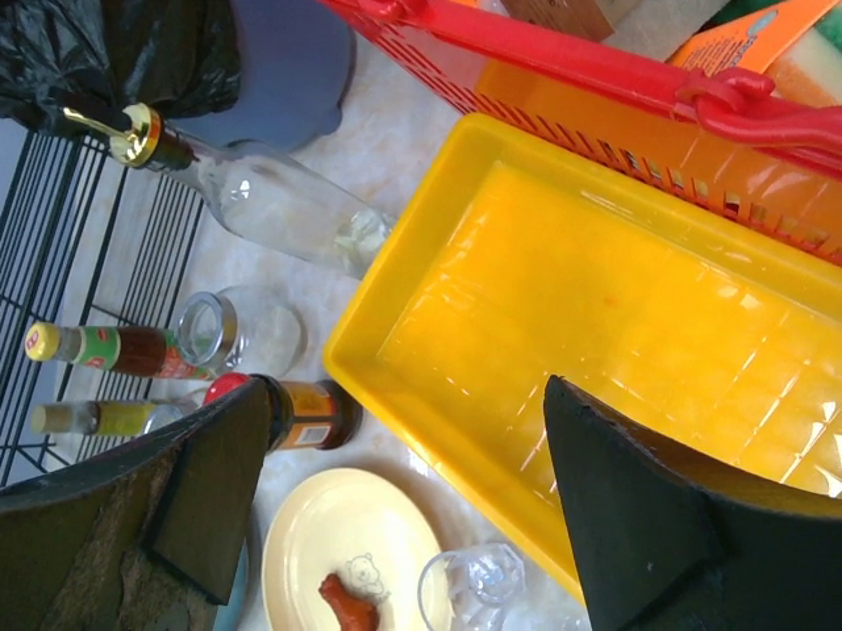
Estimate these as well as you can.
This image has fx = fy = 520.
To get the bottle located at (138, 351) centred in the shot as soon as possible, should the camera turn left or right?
Left
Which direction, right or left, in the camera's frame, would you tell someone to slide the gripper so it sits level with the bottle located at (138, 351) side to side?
Left
